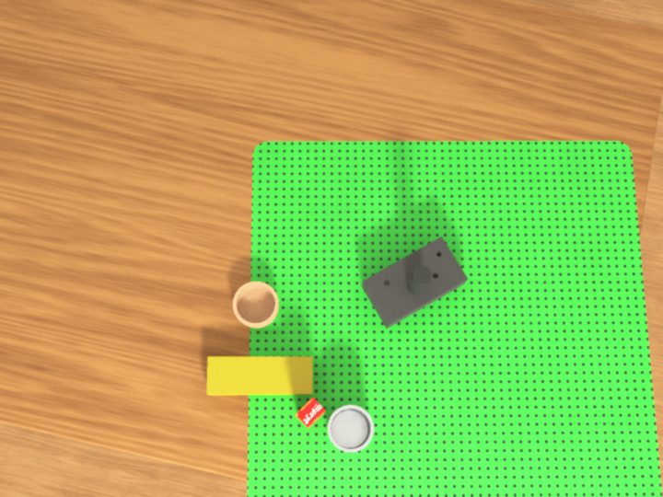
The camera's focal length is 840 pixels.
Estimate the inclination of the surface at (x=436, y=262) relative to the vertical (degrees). 90 deg.
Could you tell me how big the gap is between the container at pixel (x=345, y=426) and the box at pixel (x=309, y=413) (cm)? 0.8 centimeters.
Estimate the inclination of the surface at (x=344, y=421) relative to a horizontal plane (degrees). 0 deg.
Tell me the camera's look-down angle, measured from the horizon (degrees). 77 deg.
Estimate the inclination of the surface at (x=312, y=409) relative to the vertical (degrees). 90 deg.
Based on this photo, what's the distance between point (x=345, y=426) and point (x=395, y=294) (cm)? 14.7 centimeters.
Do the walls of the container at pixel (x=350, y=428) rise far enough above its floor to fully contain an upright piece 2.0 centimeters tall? Yep.
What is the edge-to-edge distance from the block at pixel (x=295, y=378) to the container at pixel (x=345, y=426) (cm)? 2.9 centimeters.
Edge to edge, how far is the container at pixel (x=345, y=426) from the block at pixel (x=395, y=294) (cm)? 9.0 centimeters.
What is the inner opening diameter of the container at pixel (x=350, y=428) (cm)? 4.0 centimeters.
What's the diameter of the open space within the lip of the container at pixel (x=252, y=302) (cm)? 4.1 centimeters.
